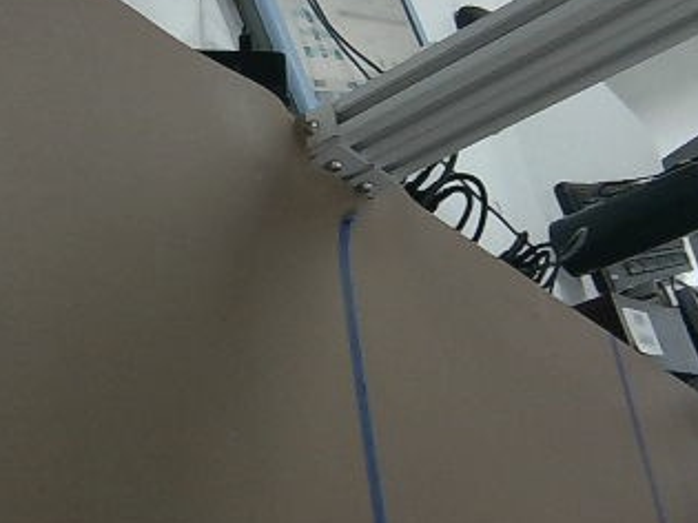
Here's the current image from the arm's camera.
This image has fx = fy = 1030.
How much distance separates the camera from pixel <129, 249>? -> 0.439 m
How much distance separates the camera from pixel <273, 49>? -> 0.792 m
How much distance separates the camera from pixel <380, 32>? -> 0.970 m
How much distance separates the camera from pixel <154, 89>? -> 0.499 m
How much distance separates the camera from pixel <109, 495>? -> 0.378 m
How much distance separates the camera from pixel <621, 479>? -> 0.815 m
